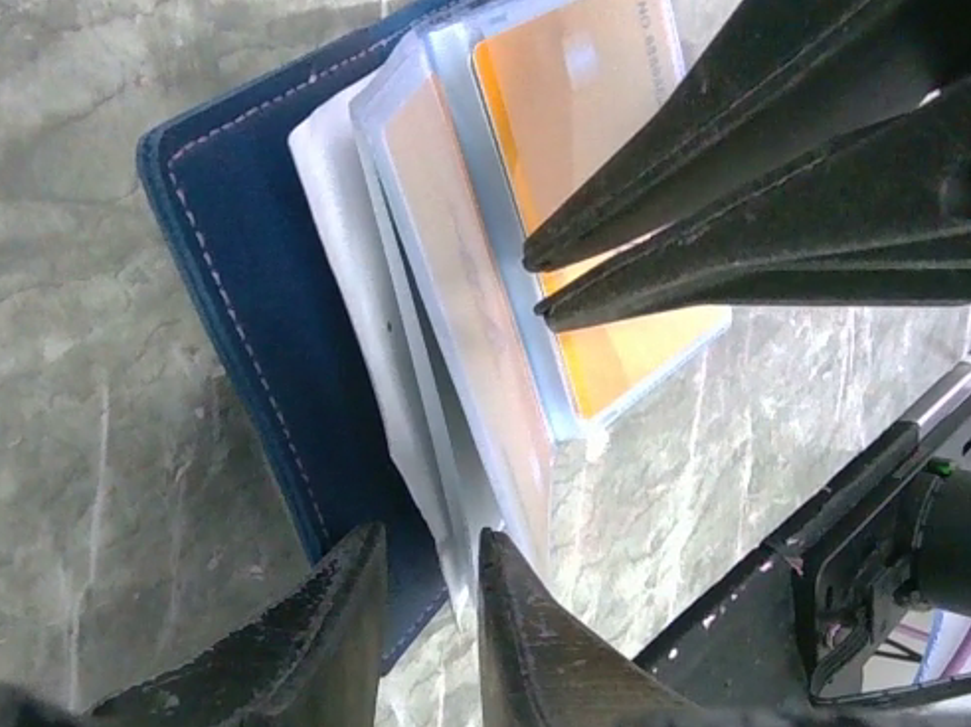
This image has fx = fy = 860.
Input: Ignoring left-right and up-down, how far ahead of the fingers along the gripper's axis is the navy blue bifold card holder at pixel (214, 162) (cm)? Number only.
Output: 2.2
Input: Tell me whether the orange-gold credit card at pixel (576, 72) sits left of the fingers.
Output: No.
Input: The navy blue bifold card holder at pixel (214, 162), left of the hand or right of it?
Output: left
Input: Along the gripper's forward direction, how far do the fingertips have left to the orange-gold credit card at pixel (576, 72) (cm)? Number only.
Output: 9.0
